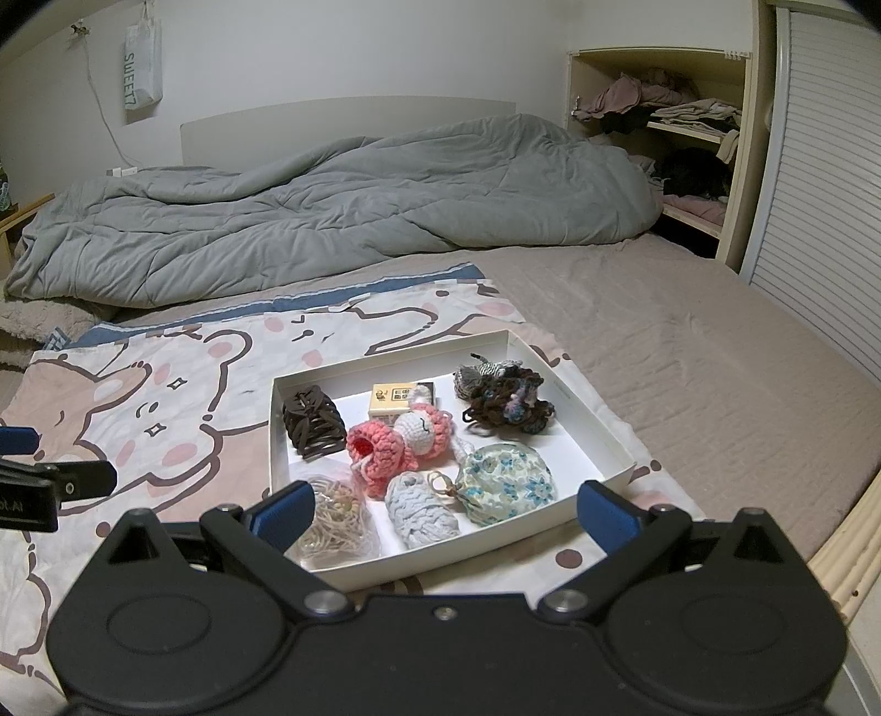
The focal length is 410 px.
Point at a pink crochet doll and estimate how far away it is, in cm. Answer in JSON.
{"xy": [380, 451], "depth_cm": 35.7}
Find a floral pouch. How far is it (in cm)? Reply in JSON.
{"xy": [502, 481], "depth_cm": 36.3}
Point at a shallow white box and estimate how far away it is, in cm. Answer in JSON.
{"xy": [576, 446], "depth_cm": 43.8}
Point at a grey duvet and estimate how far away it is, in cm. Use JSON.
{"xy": [154, 237], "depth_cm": 74.4}
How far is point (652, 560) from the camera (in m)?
0.063
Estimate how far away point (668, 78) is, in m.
1.025
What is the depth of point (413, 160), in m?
1.060
